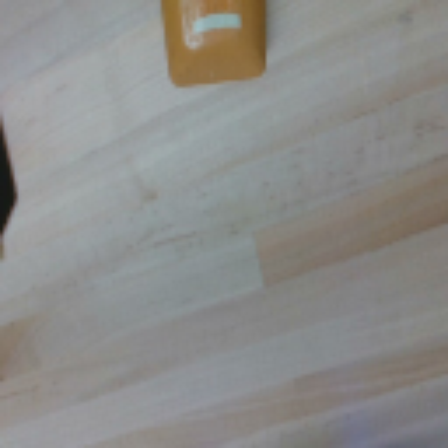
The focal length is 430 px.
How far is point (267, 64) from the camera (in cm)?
21.9
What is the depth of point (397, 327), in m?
0.30
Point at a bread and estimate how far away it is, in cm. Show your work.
Position in the image: (218, 40)
Edge pixels: (166, 43), (264, 43)
Size in pixels = 264 - 166 = 98 px
Physical size: about 4.3 cm
Depth = focal length * physical size / size in pixels = 430 * 4.3 / 98 = 18.9 cm
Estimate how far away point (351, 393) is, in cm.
32.5
